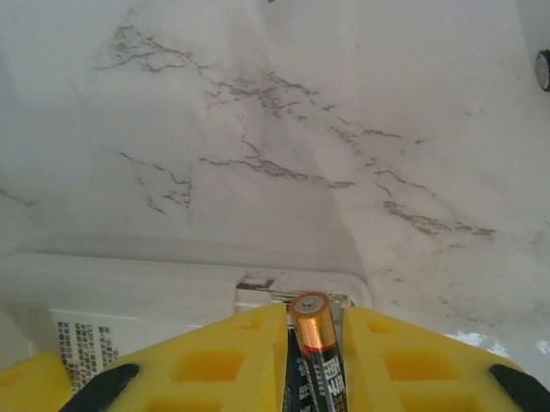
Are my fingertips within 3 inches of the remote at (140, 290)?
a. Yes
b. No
a.
